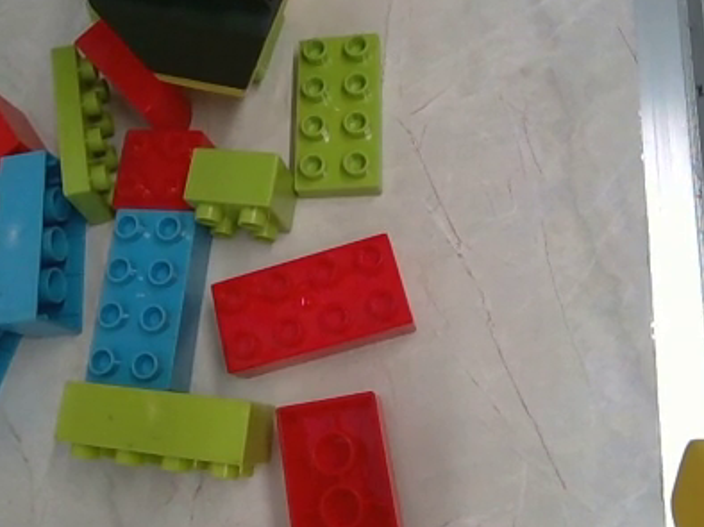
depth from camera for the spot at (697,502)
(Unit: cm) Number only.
9.3
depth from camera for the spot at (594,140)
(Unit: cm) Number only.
25.3
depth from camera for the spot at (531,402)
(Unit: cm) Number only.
23.4
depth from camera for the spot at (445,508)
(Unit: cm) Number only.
23.0
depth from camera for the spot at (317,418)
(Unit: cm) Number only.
22.3
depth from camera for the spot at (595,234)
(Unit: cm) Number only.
24.5
